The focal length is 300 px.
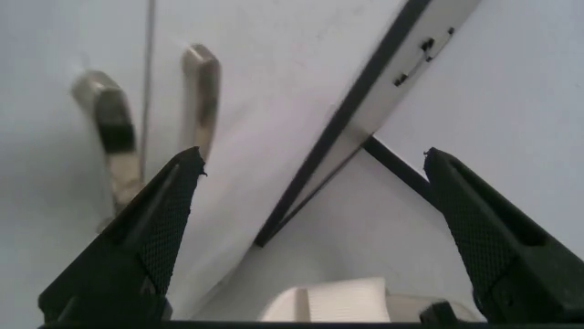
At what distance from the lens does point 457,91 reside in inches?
35.76

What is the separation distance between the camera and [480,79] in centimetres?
86.5

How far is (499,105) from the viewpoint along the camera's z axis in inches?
34.68

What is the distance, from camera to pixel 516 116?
2.852ft

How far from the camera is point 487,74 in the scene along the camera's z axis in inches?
33.56

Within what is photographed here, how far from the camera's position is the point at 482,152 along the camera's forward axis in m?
0.962

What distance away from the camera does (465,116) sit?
932 millimetres

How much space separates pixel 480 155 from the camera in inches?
38.22

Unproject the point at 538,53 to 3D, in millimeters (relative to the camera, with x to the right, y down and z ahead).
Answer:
(668, -312, 770)

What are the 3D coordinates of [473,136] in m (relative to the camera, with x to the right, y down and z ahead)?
(0.604, -0.111, 0.953)

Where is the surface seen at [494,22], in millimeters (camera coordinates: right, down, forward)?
(557, -401, 783)

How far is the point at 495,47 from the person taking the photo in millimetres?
814
